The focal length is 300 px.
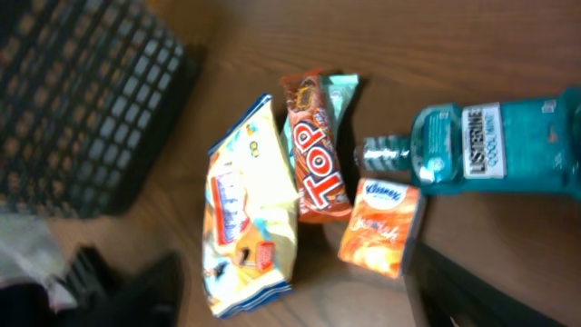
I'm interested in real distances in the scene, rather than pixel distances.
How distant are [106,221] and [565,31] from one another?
0.670 metres

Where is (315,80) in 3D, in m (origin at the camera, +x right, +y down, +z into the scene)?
(0.030, -0.087, 0.315)

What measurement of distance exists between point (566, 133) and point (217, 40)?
1.684 ft

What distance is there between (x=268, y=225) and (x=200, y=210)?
16.1 centimetres

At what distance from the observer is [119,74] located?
0.428 meters

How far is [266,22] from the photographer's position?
1.557 feet

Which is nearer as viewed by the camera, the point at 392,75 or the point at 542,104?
the point at 542,104

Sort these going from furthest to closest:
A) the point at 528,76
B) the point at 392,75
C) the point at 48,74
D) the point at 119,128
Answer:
the point at 119,128 → the point at 48,74 → the point at 392,75 → the point at 528,76

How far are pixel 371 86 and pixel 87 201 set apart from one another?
443 mm

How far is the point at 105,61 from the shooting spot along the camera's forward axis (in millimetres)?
410

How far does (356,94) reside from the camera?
0.329 metres

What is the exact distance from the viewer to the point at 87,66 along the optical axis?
0.395m

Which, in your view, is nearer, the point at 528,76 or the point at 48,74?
the point at 528,76

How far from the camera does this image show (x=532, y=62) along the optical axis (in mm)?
243

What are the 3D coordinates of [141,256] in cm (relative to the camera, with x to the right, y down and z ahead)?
(-22.3, 14.4, 44.6)

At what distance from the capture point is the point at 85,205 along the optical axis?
44.9 centimetres

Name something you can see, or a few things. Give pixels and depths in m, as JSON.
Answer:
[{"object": "tissue pack", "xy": [381, 226], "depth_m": 0.234}]

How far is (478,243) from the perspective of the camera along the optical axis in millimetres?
222
